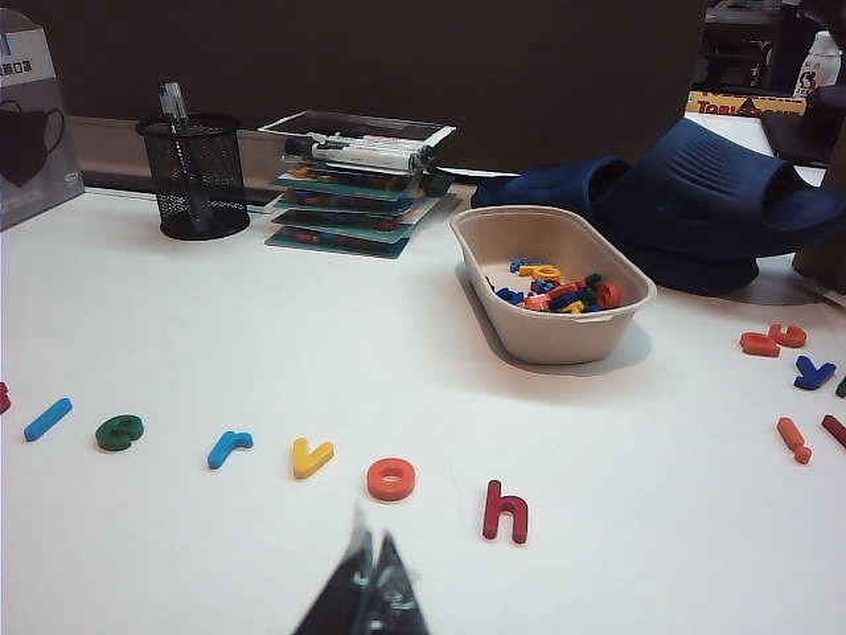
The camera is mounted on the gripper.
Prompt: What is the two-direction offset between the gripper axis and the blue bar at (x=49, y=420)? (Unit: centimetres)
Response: It's 20.8 cm to the left and 14.5 cm down in the gripper's frame.

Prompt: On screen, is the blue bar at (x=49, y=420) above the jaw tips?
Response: Yes.

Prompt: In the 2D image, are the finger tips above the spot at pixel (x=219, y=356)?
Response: No.

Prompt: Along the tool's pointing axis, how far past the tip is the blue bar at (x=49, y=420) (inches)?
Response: The blue bar at (x=49, y=420): 7.5 in.

